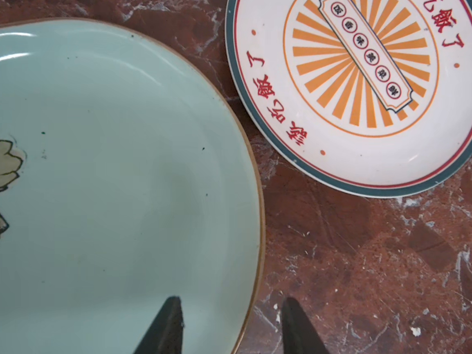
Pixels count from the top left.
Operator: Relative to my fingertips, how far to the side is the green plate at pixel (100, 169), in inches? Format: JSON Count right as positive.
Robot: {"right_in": -2.8}
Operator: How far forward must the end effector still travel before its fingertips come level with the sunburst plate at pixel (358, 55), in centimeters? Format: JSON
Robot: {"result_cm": 13.2}
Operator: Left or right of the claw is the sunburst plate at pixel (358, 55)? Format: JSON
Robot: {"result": "right"}
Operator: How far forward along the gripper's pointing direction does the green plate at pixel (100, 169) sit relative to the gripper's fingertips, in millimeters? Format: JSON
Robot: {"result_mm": 65}
